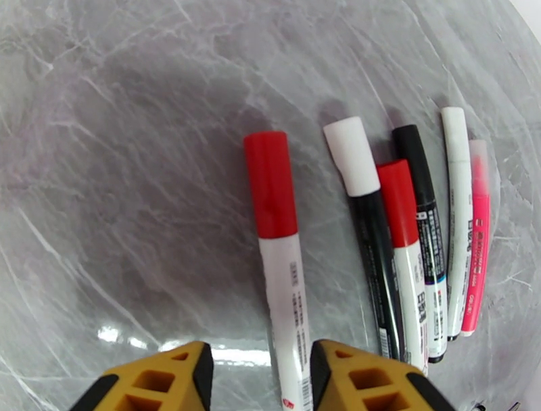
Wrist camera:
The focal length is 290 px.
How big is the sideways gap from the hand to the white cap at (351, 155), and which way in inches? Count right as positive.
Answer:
+1.3
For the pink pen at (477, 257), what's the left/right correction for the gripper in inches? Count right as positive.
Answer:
+5.3
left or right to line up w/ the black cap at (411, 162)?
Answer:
right
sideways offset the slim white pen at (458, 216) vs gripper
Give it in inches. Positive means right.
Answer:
+4.2
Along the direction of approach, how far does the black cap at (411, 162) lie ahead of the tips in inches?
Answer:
2.2
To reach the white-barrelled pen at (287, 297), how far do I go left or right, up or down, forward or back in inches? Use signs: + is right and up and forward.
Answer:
[+0.3, +0.3, +0.8]
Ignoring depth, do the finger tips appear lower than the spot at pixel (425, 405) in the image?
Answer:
no
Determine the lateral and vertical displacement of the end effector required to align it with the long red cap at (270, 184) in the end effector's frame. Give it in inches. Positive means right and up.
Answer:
[+0.0, +1.9]
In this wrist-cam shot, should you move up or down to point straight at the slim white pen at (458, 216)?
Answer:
up
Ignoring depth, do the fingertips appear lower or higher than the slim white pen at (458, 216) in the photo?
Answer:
lower
